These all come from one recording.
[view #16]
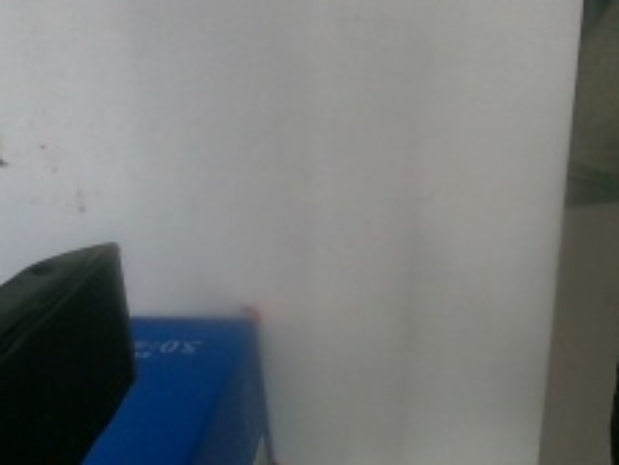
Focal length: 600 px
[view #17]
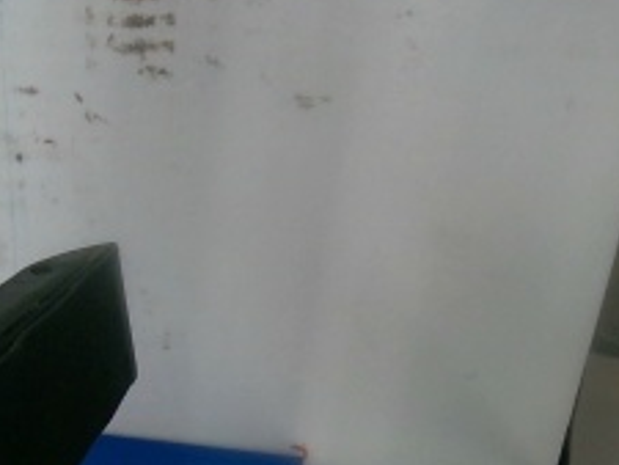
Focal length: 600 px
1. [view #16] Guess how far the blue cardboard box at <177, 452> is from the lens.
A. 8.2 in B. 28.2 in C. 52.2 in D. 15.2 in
A
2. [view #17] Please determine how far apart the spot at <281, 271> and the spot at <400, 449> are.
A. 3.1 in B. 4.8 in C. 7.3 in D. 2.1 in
B
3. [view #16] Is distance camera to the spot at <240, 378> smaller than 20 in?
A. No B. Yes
B
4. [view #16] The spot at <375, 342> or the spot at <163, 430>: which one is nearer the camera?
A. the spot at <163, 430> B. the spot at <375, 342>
A
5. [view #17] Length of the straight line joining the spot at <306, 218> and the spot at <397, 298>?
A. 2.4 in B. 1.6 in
A
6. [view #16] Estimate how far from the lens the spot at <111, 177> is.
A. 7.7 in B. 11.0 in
B
